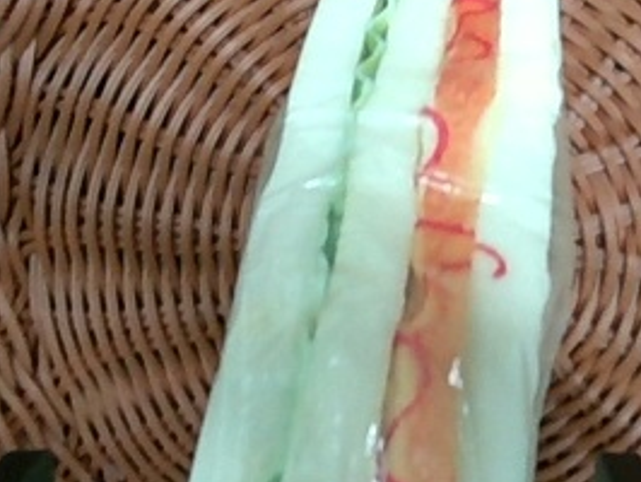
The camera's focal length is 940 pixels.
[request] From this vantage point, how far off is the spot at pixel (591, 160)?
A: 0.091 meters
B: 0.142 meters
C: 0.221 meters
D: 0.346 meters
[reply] C: 0.221 meters
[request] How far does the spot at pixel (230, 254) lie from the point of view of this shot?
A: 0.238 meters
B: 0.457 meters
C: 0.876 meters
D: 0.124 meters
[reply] A: 0.238 meters
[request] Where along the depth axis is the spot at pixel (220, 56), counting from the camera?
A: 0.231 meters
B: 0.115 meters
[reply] A: 0.231 meters
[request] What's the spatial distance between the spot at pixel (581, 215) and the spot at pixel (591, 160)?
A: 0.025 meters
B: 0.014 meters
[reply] B: 0.014 meters
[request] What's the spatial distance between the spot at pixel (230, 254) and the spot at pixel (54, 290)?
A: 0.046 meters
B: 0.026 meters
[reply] A: 0.046 meters
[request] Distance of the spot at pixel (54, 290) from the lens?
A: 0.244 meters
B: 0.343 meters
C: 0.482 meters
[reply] A: 0.244 meters
